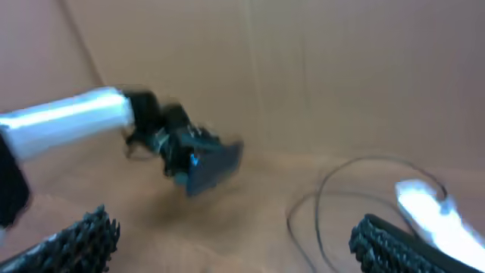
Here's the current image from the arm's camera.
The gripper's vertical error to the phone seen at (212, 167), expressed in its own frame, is 0.16 m down.
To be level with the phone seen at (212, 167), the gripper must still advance 0.30 m.
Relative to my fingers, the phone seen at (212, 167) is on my left.
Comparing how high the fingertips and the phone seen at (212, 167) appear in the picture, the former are lower.
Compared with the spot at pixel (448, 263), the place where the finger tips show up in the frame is higher.
